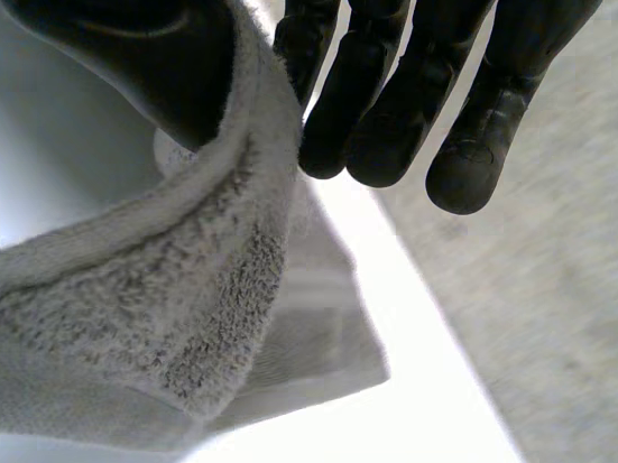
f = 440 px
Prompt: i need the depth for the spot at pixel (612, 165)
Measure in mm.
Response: About 465 mm

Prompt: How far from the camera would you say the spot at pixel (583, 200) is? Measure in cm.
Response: About 48.1 cm

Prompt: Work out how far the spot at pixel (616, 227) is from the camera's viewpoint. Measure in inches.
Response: About 18.3 in

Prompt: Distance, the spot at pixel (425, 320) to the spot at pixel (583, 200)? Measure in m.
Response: About 0.226 m

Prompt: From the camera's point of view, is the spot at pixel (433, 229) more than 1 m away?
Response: No

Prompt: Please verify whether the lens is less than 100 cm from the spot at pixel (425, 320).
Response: Yes

